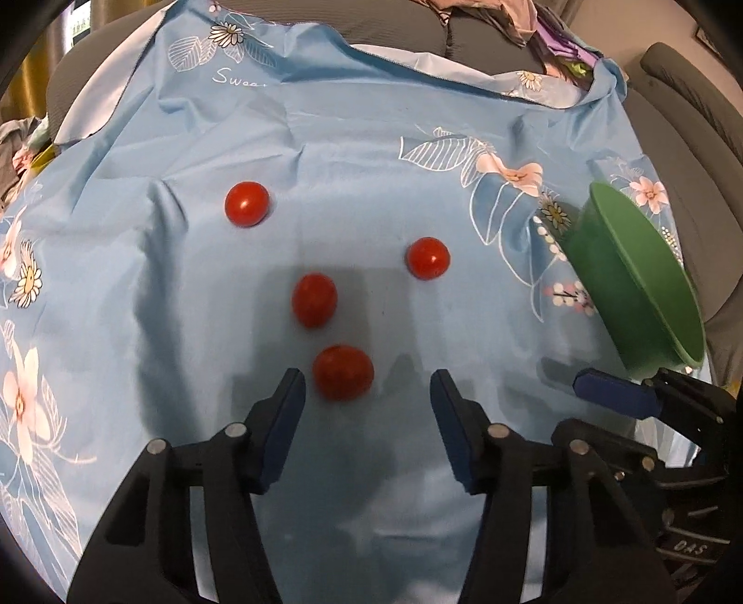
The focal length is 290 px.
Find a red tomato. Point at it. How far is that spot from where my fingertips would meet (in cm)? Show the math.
Where the fingertips would meet: at (372, 377), depth ≈ 13.1 cm
Red tomato: at (342, 370), depth ≈ 12.5 cm
Forward = object depth - fingertip depth = 12.5 - 13.1 = -0.6 cm
Right of the fingertips ≈ -1.4 cm
Down from the fingertips ≈ -0.5 cm
Total distance = sqrt(forward^2 + right^2 + down^2) = sqrt((-0.6)^2 + (-1.4)^2 + (-0.5)^2) = 1.6 cm
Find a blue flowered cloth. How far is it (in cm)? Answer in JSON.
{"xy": [148, 319], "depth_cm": 11.0}
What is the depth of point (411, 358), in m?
0.156
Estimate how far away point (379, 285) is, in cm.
17.6
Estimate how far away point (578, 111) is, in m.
0.417
